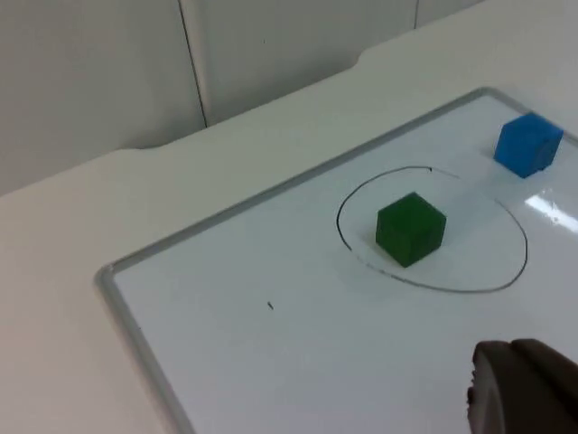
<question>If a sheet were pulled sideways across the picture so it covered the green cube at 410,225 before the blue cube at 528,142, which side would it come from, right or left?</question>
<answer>left</answer>
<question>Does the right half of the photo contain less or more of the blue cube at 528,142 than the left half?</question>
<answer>more</answer>
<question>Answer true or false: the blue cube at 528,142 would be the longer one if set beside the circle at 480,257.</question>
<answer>false</answer>
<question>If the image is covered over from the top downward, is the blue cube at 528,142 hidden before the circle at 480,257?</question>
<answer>yes</answer>
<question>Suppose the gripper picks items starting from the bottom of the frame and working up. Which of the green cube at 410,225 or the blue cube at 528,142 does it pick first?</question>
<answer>the green cube</answer>
